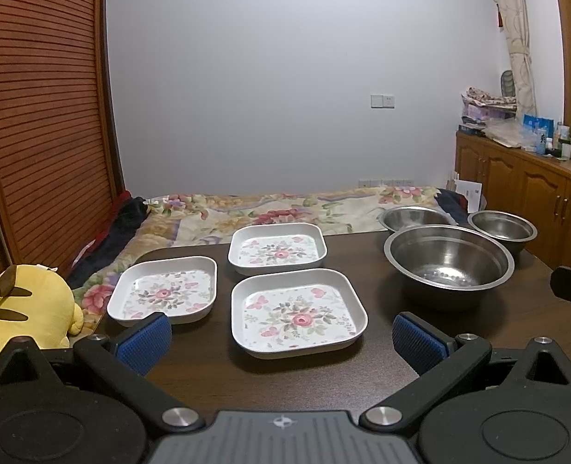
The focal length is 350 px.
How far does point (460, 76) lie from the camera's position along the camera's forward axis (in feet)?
7.01

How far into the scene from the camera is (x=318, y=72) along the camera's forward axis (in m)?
2.15

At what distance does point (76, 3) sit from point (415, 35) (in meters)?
2.11

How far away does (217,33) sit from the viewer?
2.02 meters

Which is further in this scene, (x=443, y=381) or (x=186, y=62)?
(x=186, y=62)

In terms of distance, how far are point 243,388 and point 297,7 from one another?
235.3cm

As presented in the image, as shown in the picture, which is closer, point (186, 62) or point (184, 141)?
point (186, 62)

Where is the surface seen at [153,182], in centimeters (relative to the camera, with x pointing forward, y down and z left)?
(240.1, -36.4, 97.5)

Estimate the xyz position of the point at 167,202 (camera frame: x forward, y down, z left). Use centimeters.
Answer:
(154.8, -14.0, 54.9)

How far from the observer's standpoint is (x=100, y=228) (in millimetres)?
1261

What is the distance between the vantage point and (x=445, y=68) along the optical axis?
212.2 centimetres

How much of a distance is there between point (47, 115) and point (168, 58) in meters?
1.45

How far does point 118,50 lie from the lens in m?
2.02

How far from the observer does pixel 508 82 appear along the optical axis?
199.7 cm

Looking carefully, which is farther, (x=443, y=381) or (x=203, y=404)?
(x=203, y=404)

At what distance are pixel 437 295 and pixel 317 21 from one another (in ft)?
7.27

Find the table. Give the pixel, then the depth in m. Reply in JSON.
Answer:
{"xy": [513, 331], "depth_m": 0.344}

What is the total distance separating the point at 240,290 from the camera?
0.46 m
